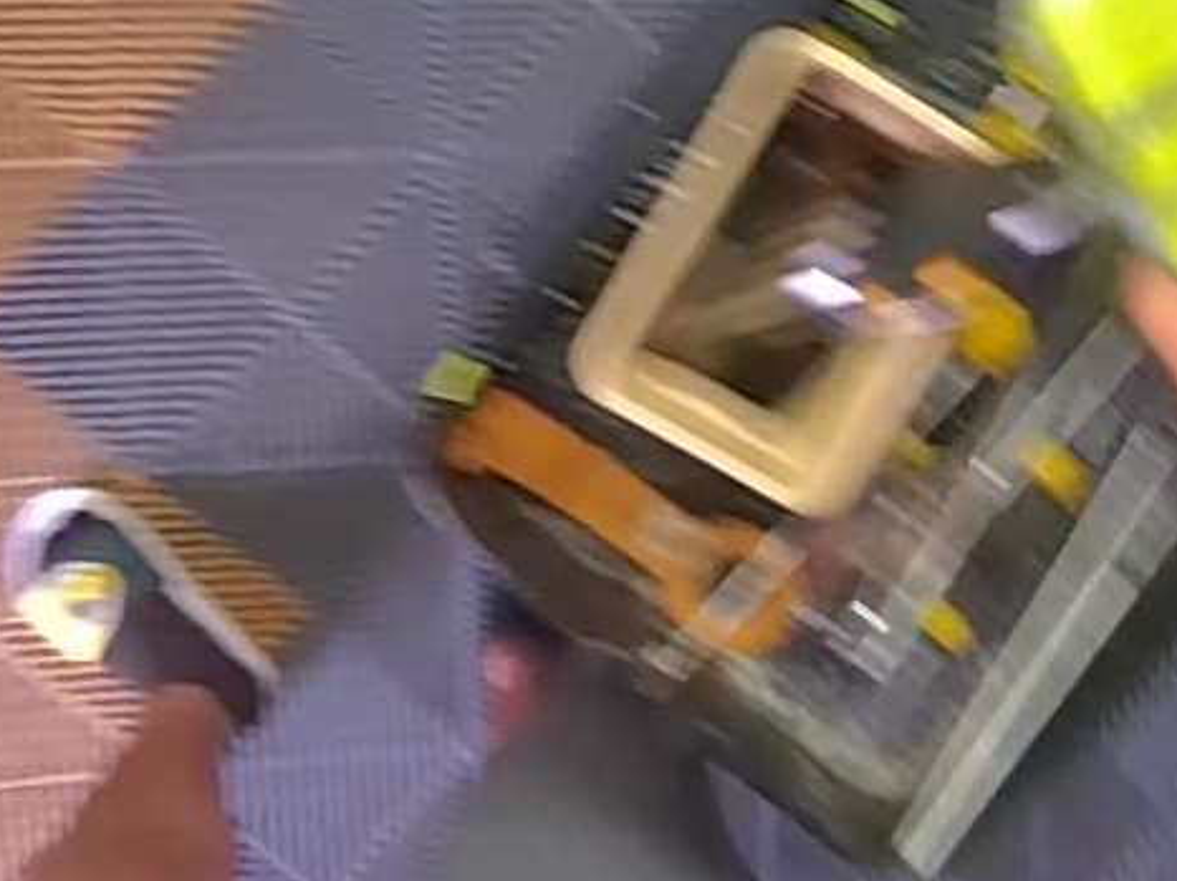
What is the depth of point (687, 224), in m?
0.55
